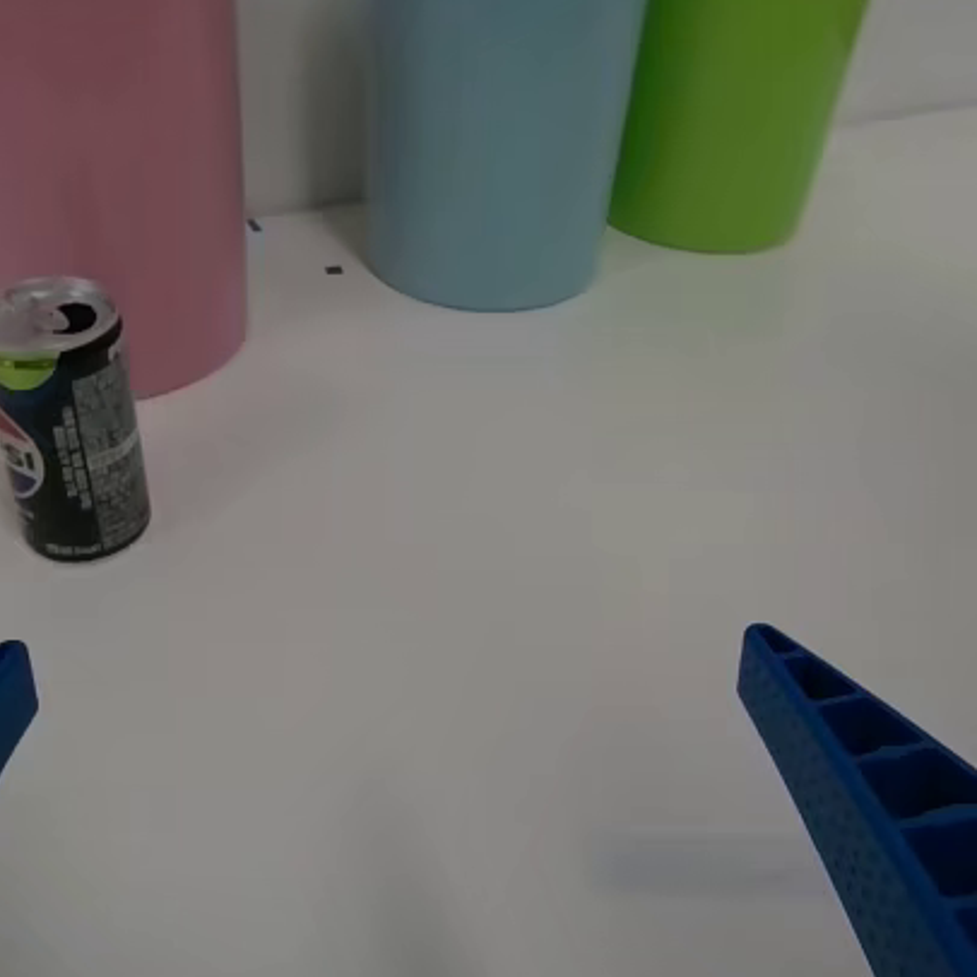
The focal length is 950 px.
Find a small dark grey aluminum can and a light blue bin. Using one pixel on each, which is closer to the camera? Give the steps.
Small dark grey aluminum can: pixel (63, 422), depth ~ 34.0 cm
Light blue bin: pixel (504, 73), depth ~ 48.1 cm
Comparison: 34.0 < 48.1
Closer to the camera: small dark grey aluminum can
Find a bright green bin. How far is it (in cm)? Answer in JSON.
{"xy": [754, 46], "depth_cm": 55.5}
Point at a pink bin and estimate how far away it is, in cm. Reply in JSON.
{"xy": [49, 111], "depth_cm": 38.8}
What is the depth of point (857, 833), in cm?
10.7
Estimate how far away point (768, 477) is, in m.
0.43
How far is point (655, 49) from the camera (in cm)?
58.2
